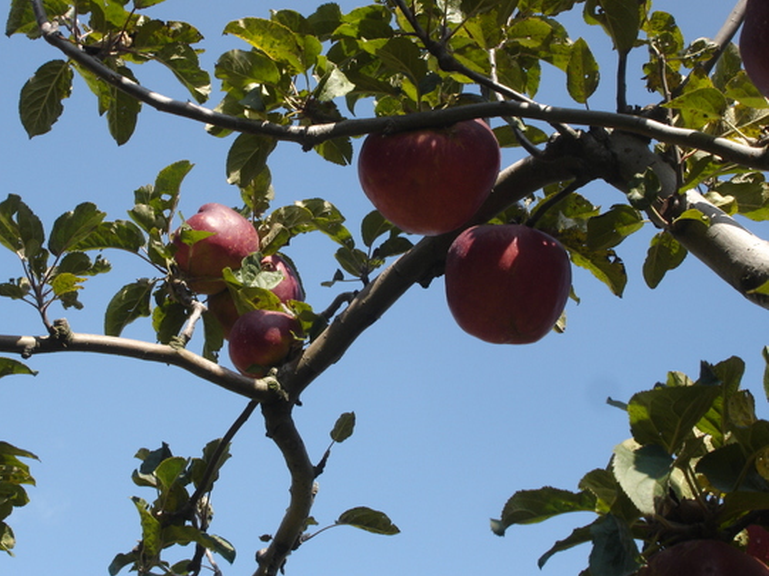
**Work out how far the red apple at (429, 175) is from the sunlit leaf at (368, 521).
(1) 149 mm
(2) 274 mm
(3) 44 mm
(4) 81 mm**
(2) 274 mm

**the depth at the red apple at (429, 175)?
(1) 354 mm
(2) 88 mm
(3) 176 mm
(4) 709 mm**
(4) 709 mm

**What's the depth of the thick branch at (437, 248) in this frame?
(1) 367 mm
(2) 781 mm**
(2) 781 mm

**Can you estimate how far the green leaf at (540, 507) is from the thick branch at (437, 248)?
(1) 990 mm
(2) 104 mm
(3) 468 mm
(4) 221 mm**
(4) 221 mm

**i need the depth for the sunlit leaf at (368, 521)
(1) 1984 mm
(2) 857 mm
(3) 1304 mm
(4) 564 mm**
(2) 857 mm

